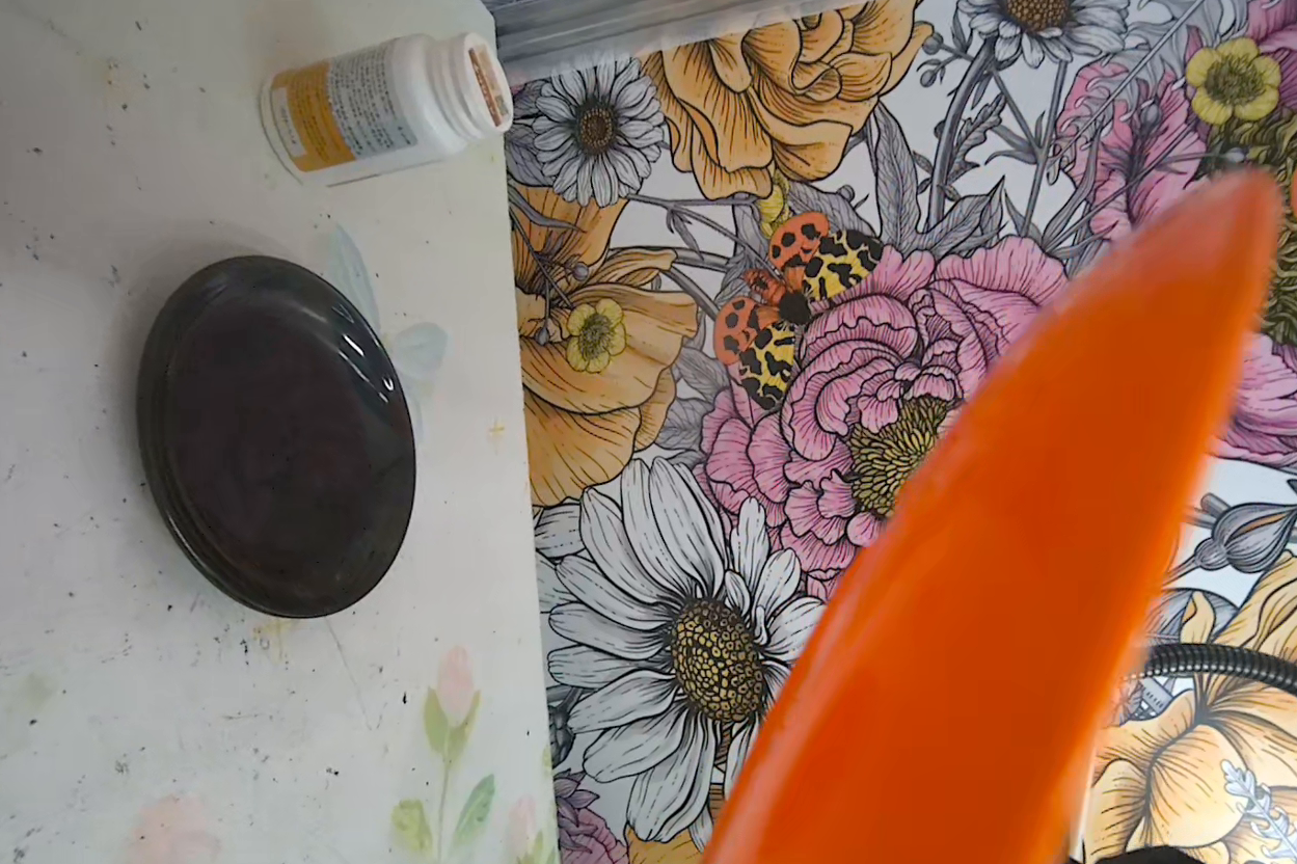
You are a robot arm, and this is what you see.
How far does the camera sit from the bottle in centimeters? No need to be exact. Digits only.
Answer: 32
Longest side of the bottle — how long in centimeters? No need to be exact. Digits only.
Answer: 11
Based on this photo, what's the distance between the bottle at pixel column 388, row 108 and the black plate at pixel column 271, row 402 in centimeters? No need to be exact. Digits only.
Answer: 14
